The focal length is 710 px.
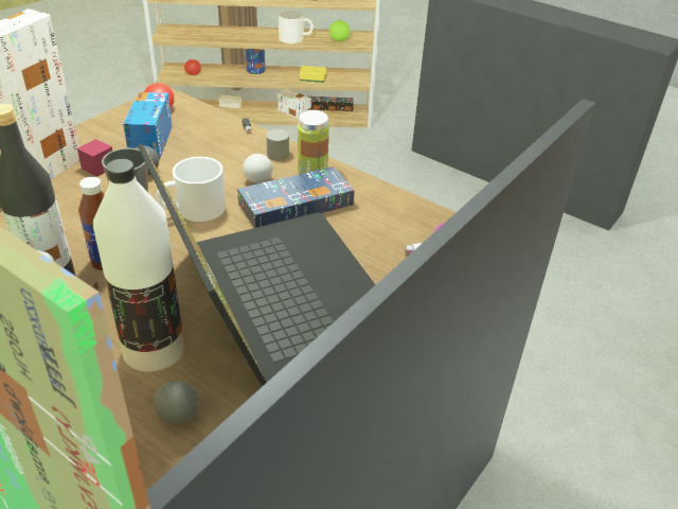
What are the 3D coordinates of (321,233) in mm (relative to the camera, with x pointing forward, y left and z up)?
(1239, 30, 36)

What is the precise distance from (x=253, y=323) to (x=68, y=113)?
0.602 meters

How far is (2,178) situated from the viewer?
0.990m

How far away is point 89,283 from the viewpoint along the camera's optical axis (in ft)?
3.654

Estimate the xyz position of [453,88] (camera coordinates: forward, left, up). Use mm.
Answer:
(2415, -390, 562)

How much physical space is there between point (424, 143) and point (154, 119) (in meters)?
1.398

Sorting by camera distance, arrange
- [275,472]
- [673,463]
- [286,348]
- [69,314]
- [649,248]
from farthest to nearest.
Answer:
[649,248] → [673,463] → [286,348] → [275,472] → [69,314]

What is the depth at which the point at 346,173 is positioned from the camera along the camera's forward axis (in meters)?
1.413

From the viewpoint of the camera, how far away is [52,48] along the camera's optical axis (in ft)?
4.136

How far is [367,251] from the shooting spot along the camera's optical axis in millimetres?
1224

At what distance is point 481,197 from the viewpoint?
862mm

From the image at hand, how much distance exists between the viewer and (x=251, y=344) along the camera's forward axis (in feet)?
3.383

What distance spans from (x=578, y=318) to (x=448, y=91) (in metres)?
0.905

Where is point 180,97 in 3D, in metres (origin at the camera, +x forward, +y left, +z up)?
(1.636, 0.364, 0.361)

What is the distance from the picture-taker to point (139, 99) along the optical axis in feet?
4.773

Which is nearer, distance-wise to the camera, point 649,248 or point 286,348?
point 286,348

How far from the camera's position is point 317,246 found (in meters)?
1.211

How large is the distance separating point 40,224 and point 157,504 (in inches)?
24.74

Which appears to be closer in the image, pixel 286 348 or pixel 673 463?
pixel 286 348

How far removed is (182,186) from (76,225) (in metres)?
0.203

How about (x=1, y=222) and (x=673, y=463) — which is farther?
(x=673, y=463)

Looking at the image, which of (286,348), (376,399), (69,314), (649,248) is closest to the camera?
(69,314)

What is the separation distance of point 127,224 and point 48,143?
0.579 metres
